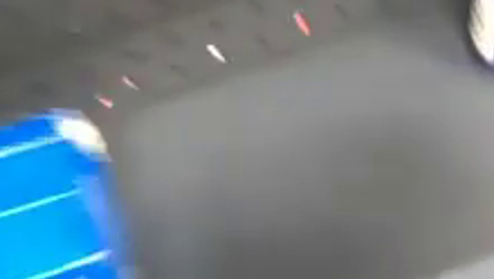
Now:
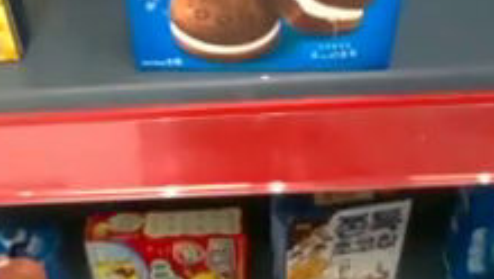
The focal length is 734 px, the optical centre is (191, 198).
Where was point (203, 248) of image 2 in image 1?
out of view
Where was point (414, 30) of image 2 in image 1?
out of view
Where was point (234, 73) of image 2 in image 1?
out of view
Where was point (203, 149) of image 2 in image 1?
out of view
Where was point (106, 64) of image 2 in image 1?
out of view
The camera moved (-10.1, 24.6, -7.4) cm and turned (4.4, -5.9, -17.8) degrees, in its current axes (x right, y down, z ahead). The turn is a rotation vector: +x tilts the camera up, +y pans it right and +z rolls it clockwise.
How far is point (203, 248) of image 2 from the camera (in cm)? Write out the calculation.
Same point in image 1: out of view, so can't triangulate
Depth by eye ≈ 67.9 cm
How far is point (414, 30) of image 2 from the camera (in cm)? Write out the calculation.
Same point in image 1: out of view, so can't triangulate
Depth by eye ≈ 32.5 cm
